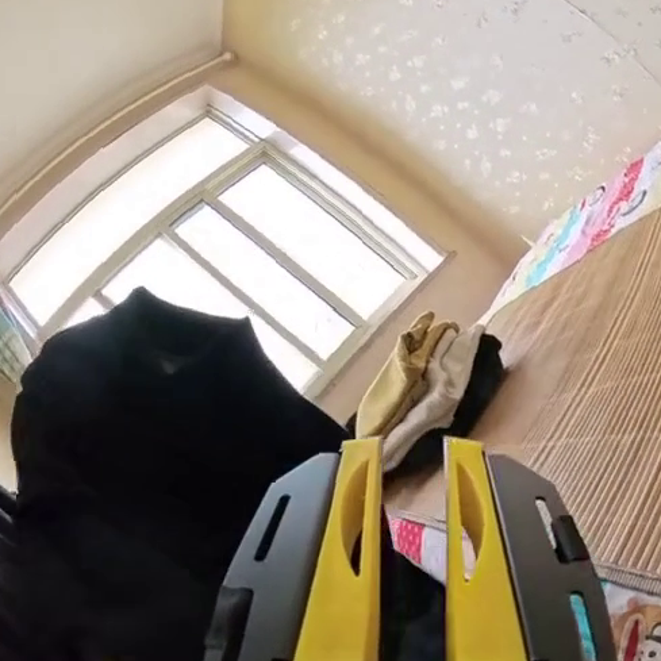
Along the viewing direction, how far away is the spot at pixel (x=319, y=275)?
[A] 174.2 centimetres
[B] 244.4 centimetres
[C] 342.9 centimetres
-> B
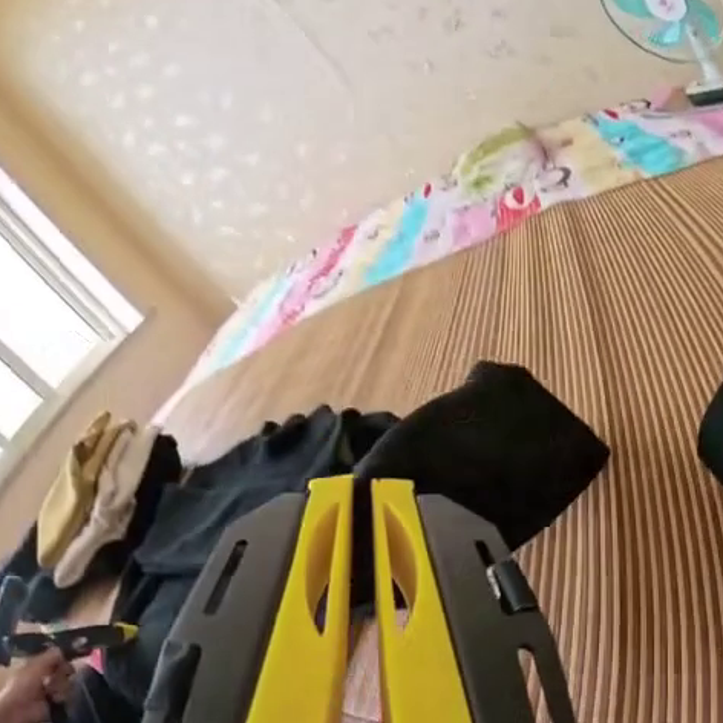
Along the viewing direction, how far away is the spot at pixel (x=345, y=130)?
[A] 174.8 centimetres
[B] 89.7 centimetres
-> A
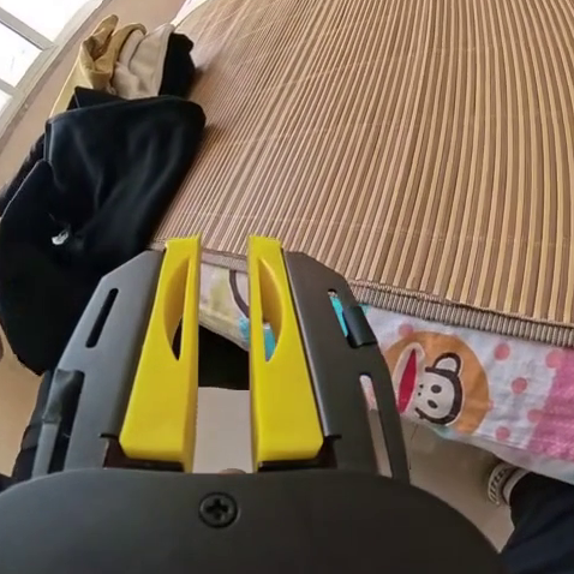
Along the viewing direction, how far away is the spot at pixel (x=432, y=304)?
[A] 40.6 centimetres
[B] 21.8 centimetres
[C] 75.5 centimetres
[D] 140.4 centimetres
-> B
